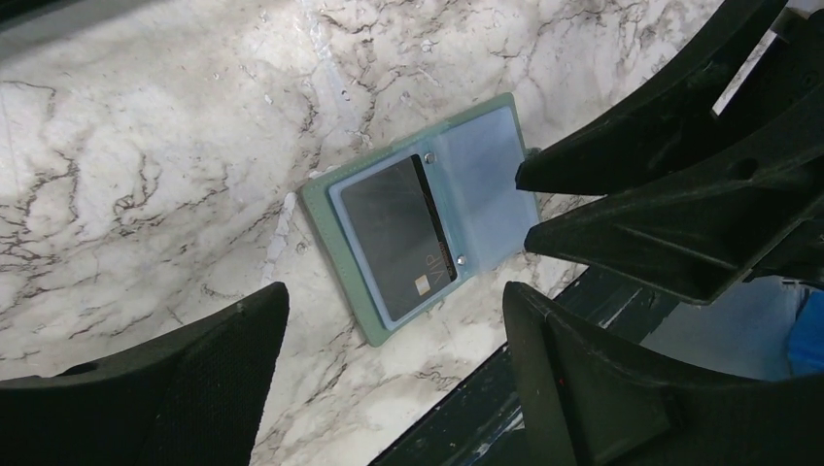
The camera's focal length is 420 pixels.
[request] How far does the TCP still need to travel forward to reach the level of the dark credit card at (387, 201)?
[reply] 0.085m
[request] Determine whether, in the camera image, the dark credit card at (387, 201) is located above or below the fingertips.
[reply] above
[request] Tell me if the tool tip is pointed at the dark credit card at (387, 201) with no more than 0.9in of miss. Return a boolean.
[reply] false
